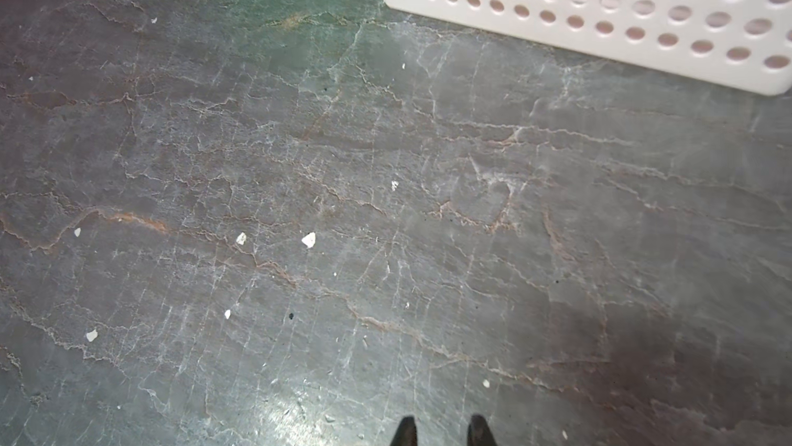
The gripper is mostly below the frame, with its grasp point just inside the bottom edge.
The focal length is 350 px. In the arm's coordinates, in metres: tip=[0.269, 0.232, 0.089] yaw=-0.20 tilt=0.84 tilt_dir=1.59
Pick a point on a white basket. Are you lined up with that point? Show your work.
White basket: pixel (733, 16)
Going straight down, the gripper lands at: (475, 416)
Gap right in the image ~ 0.118 m
Gap up in the image ~ 0.147 m
Image right, in the arm's axes = (cos(yaw), sin(yaw)) = (cos(-0.20), sin(-0.20)) = (0.980, -0.199)
Image up, in the arm's axes = (-sin(yaw), cos(yaw)) = (0.199, 0.980)
Move = gap right * image right + gap up * image up = 0.118 * (0.980, -0.199) + 0.147 * (0.199, 0.980) = (0.145, 0.121) m
Goal = tip + move = (0.269, 0.232) + (0.145, 0.121) = (0.414, 0.353) m
Distance to move = sqrt(0.145**2 + 0.121**2) = 0.189 m
Lined up (within 0.02 m)? 0.189 >= 0.02, so no
